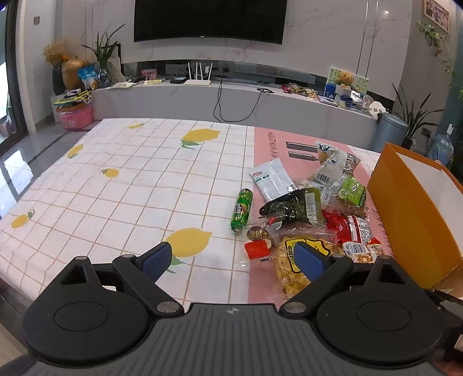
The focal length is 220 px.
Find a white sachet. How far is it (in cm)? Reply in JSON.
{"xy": [271, 179], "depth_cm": 36.1}
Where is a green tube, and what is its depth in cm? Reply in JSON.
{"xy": [241, 208], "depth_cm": 30.0}
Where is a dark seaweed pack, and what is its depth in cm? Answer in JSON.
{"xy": [292, 206], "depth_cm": 30.1}
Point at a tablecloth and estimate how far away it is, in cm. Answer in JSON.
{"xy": [138, 179], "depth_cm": 36.6}
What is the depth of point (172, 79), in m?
1.466
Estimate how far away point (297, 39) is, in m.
1.264
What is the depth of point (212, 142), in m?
0.483
